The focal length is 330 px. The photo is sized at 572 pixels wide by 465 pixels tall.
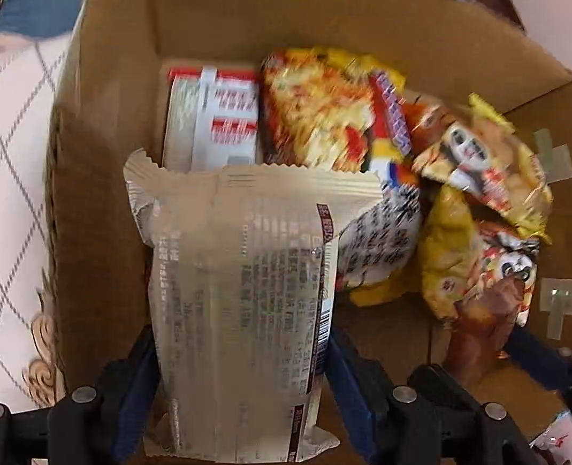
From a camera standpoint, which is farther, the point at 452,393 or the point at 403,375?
the point at 403,375

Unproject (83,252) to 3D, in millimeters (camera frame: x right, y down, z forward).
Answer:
(-68, 7, 96)

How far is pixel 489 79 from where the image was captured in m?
0.20

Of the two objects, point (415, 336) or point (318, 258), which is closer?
point (318, 258)

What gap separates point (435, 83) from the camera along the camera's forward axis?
0.22 m

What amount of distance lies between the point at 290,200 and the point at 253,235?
0.02 meters

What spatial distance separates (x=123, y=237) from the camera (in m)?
0.14

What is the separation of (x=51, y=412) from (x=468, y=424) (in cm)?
10.9

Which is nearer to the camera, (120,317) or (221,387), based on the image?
(221,387)

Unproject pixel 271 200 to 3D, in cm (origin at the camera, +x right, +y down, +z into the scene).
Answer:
(-0.4, -0.9, 9.2)

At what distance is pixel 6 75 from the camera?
0.504 ft

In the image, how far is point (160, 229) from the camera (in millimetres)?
83

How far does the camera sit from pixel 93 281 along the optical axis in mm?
102

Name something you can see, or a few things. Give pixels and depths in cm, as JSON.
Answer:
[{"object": "beige snack packet", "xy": [239, 298], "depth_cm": 8.7}]

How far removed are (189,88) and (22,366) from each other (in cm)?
23.0

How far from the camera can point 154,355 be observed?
0.09 meters

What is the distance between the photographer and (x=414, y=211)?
7.43 inches
